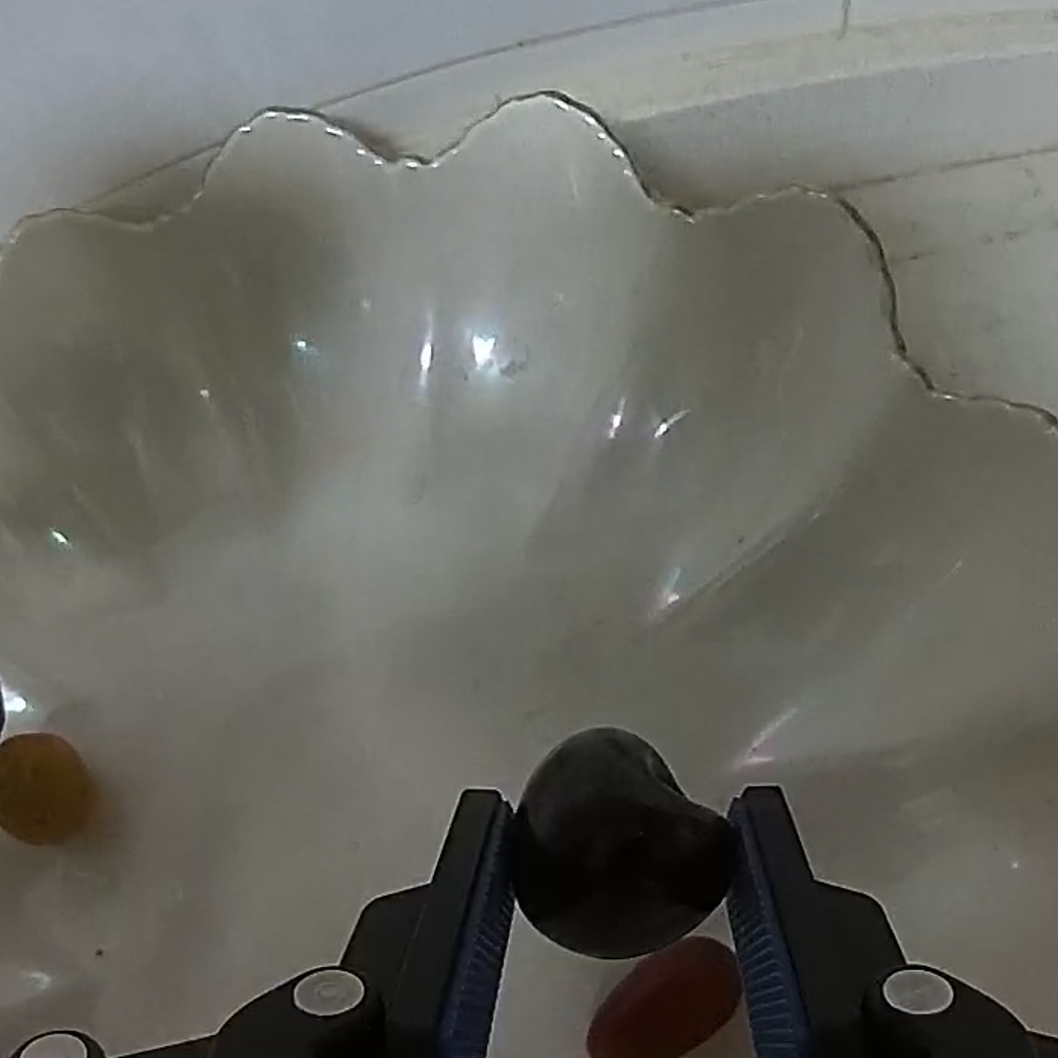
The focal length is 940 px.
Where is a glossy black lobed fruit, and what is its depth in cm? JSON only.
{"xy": [618, 865], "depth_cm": 10.7}
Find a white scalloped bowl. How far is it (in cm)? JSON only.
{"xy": [322, 489], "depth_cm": 21.1}
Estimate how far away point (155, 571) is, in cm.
20.7
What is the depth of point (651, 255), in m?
0.18
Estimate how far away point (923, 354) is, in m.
0.23
